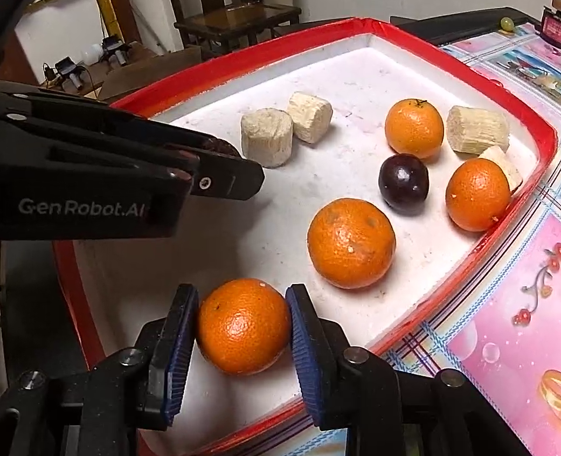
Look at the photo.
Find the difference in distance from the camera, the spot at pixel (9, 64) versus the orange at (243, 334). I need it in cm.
The spot at pixel (9, 64) sits deeper in the scene than the orange at (243, 334), by 109.5cm.
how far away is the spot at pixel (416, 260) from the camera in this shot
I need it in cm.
The range from the camera to the spot at pixel (416, 260) is 15.1cm.
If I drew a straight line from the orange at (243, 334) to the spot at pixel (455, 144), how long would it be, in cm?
The segment joining the orange at (243, 334) and the spot at pixel (455, 144) has a length of 17.4cm.
